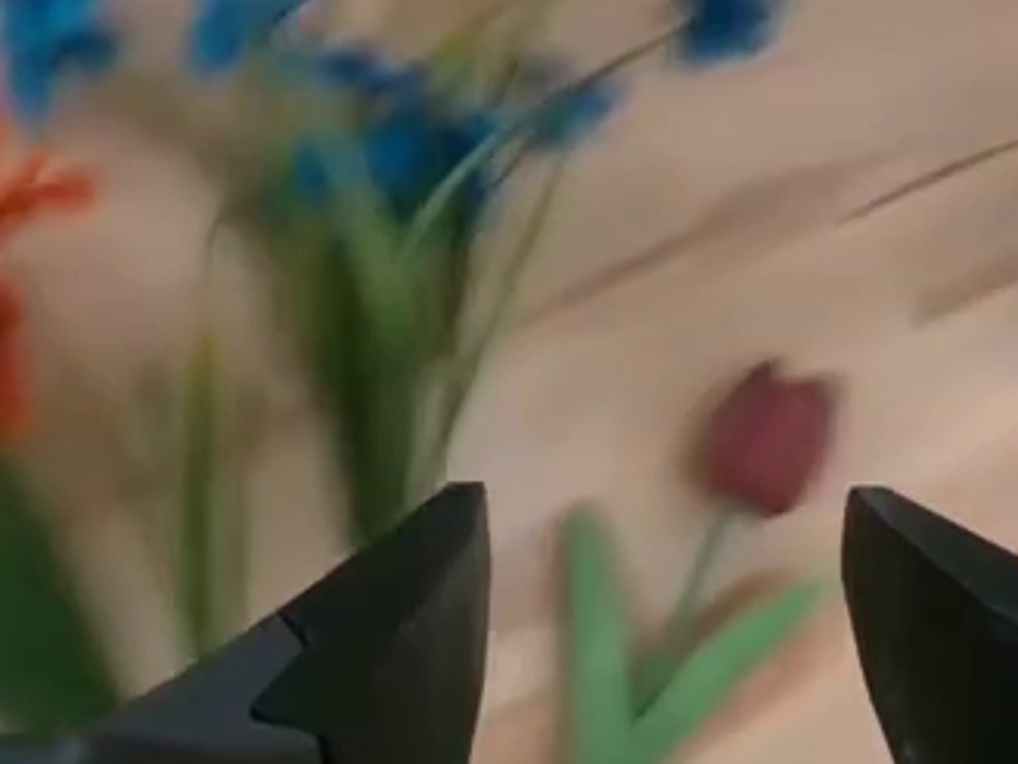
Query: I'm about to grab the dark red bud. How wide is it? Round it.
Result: Approximately 5 cm.
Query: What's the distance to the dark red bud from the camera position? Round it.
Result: Approximately 36 cm.
